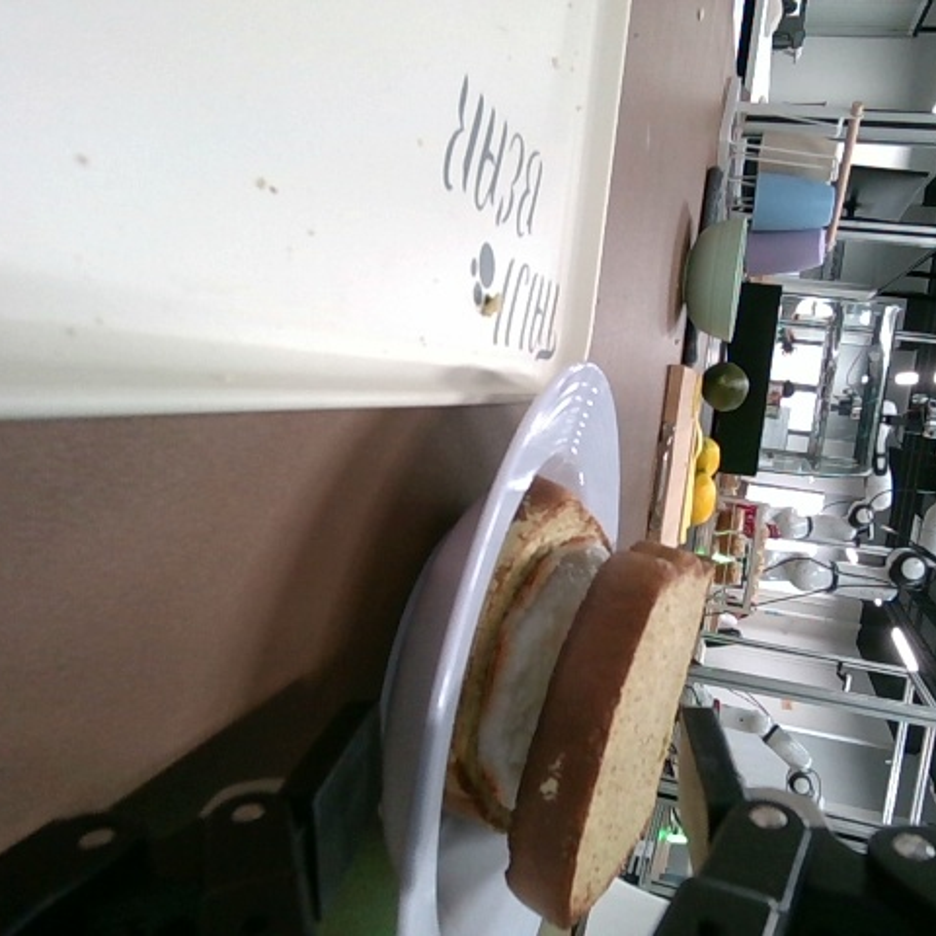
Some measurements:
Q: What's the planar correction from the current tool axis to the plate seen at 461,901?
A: 2.6 cm to the left; 7.4 cm down
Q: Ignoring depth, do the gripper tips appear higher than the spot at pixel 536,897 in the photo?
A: yes
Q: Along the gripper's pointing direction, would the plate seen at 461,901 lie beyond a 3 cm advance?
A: yes
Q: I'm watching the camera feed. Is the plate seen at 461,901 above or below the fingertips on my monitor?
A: below
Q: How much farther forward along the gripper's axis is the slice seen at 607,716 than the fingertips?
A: about 3.2 cm
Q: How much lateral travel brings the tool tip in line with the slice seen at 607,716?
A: 1.8 cm to the right
